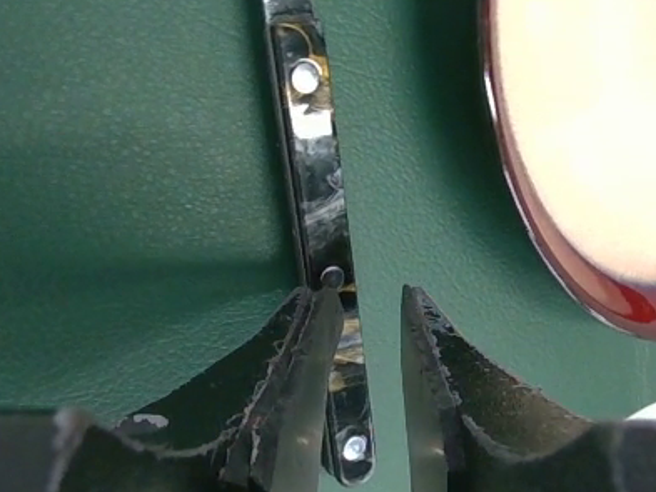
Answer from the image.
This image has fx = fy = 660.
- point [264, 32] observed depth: 14.3 centimetres
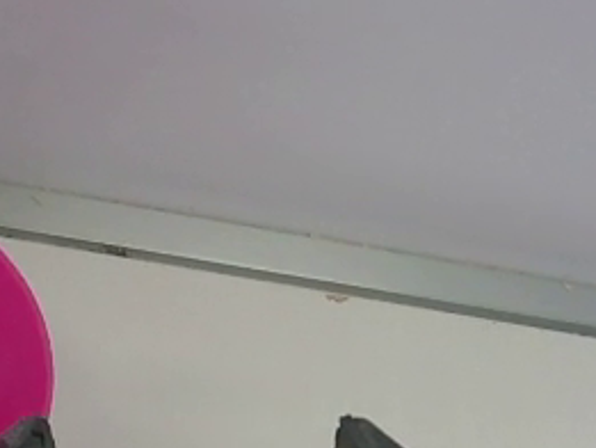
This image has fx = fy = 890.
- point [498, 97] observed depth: 32.6 centimetres
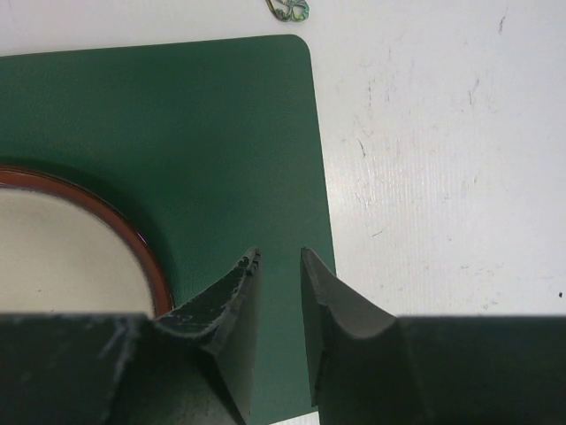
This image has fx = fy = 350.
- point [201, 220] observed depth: 24.4 centimetres
